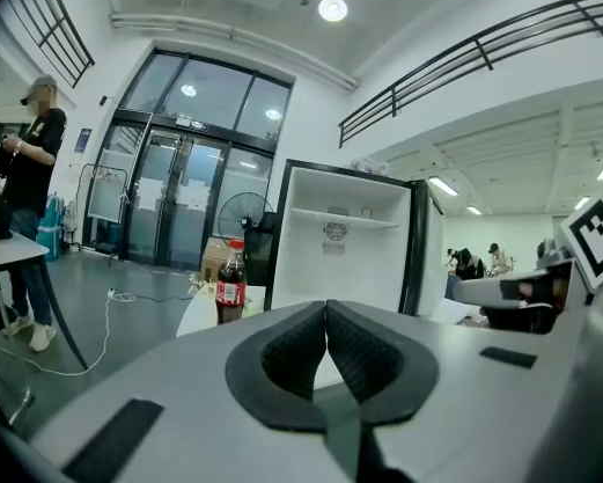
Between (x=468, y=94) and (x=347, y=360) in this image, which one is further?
(x=468, y=94)

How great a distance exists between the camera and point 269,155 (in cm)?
330.6

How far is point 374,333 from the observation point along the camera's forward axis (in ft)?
0.229

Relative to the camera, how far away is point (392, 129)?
6.729 feet

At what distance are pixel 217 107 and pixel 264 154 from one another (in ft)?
4.561

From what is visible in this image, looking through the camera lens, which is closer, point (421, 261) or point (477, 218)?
point (421, 261)

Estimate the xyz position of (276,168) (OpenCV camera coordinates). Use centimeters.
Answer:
(-50.3, -135.8, 310.8)

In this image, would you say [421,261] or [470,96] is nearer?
[421,261]

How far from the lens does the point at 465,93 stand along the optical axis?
966 mm

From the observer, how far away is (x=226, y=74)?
2.652 metres

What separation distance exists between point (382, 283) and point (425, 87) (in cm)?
293.2

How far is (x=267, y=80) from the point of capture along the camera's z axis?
117.89 inches

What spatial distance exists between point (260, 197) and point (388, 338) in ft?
11.325

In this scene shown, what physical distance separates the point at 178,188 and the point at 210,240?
3.652 ft

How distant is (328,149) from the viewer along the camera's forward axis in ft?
11.252

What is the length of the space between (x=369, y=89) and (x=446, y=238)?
4.801m

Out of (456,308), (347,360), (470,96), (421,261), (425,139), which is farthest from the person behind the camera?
(425,139)

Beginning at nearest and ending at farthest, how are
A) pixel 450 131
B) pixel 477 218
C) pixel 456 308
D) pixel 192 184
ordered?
pixel 456 308
pixel 450 131
pixel 192 184
pixel 477 218

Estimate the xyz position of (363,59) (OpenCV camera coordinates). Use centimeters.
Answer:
(124.7, -395.6, 244.4)

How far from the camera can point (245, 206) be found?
3230mm

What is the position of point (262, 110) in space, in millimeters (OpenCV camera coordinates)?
(-910, -2707, 3068)

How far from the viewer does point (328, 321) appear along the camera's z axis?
0.343 feet

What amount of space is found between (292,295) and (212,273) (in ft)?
7.265
